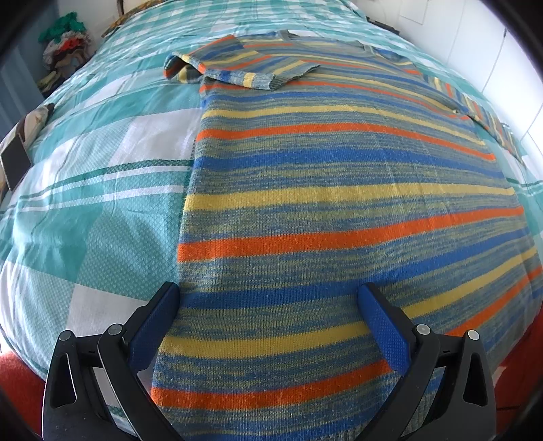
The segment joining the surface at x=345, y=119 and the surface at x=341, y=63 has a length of 15.7 cm.
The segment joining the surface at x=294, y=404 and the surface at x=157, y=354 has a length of 6.6 cm.
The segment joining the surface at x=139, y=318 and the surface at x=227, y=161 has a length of 9.9 cm.
